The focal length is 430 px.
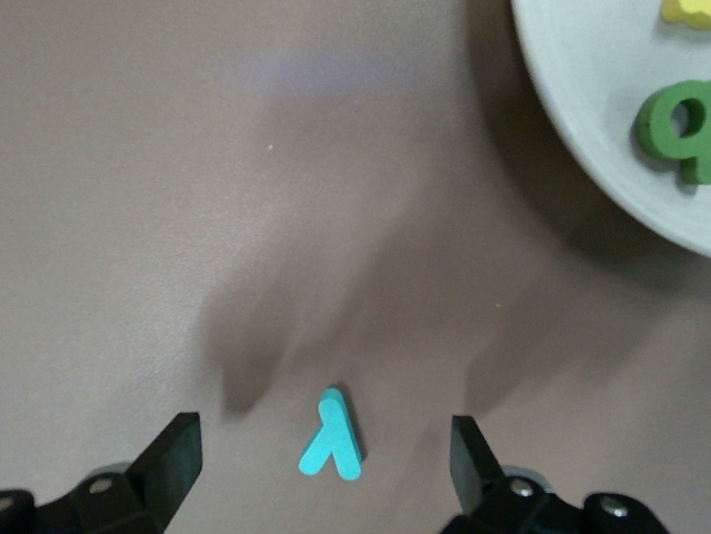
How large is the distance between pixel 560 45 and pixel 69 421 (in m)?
0.218

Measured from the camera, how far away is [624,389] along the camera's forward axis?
163 mm

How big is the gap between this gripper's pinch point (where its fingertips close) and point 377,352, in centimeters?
3.4

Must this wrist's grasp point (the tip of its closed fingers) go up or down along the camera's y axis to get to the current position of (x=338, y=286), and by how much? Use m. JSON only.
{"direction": "up", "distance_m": 0.053}

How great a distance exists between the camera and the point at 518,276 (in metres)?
0.155

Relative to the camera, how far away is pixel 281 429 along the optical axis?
0.546 feet

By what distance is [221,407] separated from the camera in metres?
0.165

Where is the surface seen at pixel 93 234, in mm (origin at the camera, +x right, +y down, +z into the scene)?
(-94, -12, 152)

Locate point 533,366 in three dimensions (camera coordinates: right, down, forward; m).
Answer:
(0.066, 0.037, 0.162)

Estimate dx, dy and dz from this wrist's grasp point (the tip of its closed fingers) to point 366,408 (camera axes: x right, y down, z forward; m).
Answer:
(0.014, -0.006, 0.001)

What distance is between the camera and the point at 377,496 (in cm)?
17.2

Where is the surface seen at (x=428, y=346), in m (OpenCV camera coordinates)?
(0.026, 0.029, 0.160)

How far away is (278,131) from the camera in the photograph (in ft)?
0.478

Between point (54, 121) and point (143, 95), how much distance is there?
32mm

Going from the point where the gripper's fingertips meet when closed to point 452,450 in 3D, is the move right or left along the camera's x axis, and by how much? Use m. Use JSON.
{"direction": "right", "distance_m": 0.042}

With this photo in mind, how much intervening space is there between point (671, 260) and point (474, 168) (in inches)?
3.13

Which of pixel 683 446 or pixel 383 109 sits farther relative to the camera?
pixel 683 446

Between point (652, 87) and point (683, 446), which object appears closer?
point (652, 87)

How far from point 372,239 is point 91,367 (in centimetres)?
11.7

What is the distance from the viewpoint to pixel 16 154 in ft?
0.482

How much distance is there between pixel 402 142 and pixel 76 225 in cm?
11.9

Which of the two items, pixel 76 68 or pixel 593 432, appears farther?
pixel 593 432

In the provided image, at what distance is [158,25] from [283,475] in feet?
0.554

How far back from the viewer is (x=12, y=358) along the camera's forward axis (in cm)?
16.1

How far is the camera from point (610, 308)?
0.157 metres
